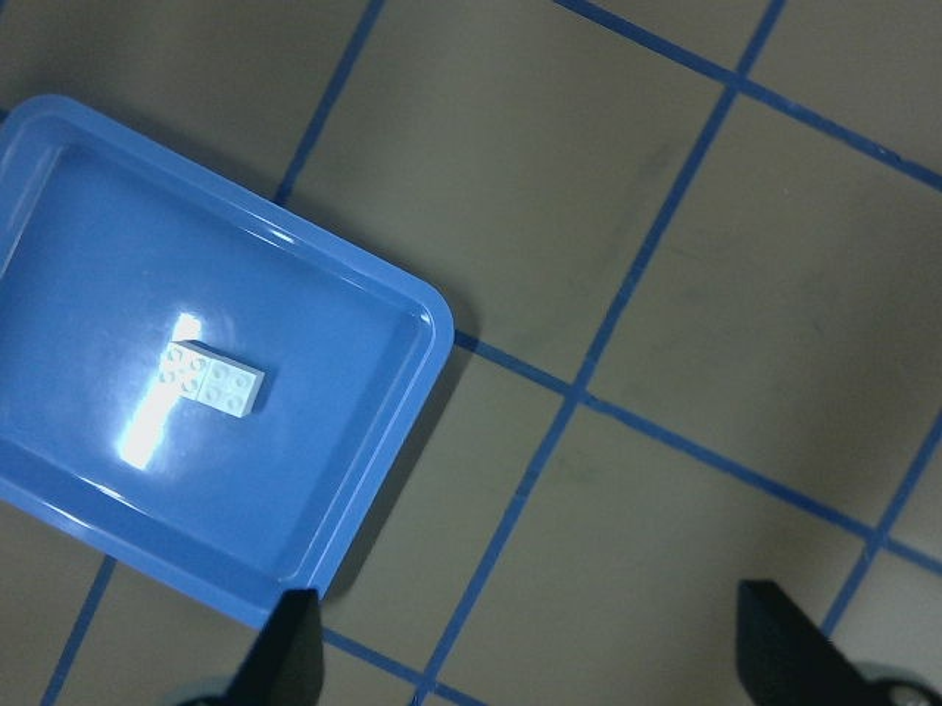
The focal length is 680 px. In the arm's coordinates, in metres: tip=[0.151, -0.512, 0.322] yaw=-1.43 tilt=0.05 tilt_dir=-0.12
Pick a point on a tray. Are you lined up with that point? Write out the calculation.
Tray: at (136, 253)
Going straight down, the gripper lands at: (486, 407)
Error right in the image ≈ -0.242 m
Error up in the image ≈ 0.114 m
Image right, in the arm's axes = (cos(yaw), sin(yaw)) = (cos(-1.43), sin(-1.43)) = (0.140, -0.990)
Image up, in the arm's axes = (-sin(yaw), cos(yaw)) = (0.990, 0.140)
Move = error right · image right + error up · image up = -0.242 · (0.140, -0.990) + 0.114 · (0.990, 0.140) = (0.079, 0.256) m
Goal = tip + move = (0.151, -0.512) + (0.079, 0.256) = (0.230, -0.256) m
Distance to move = √(0.079² + 0.256²) = 0.268 m
Lined up (within 0.02 m)? 0.268 ≥ 0.02, so no
